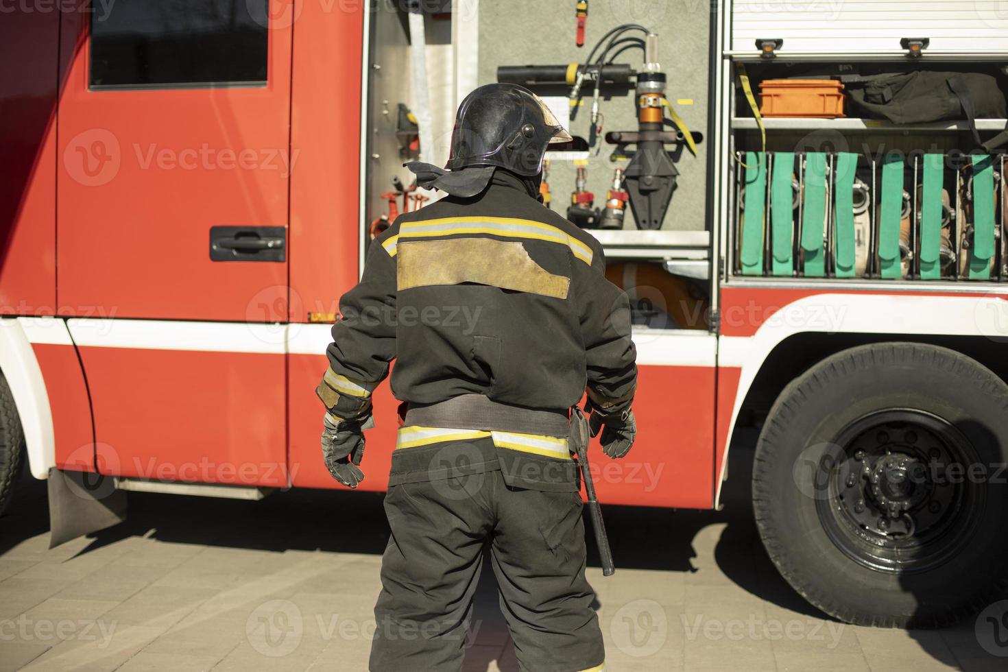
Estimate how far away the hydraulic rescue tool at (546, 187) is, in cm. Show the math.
Opposite edges: (545, 159), (548, 208)
Physical span parallel to the image plane ~ 21.9 cm
Span in the image = sqrt((548 - 545)**2 + (208 - 159)**2) = 49 px
Focal length ~ 1030 px
Depth = focal length * physical span / span in the image = 1030 * 21.9 / 49 = 460.3 cm
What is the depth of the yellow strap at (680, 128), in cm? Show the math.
Opposite edges: (663, 95), (697, 153)
Physical span parallel to the image plane ~ 28.5 cm
Span in the image = sqrt((697 - 663)**2 + (153 - 95)**2) = 67 px
Depth = focal length * physical span / span in the image = 1030 * 28.5 / 67 = 438.1 cm
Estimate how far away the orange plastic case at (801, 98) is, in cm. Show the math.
Opposite edges: (760, 98), (844, 98)
Physical span parallel to the image plane ~ 33.9 cm
Span in the image = 844 - 760 = 84 px
Depth = focal length * physical span / span in the image = 1030 * 33.9 / 84 = 415.7 cm
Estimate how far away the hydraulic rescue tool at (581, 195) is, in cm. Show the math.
Opposite edges: (576, 166), (594, 228)
Physical span parallel to the image plane ~ 27.7 cm
Span in the image = sqrt((594 - 576)**2 + (228 - 166)**2) = 65 px
Depth = focal length * physical span / span in the image = 1030 * 27.7 / 65 = 438.9 cm
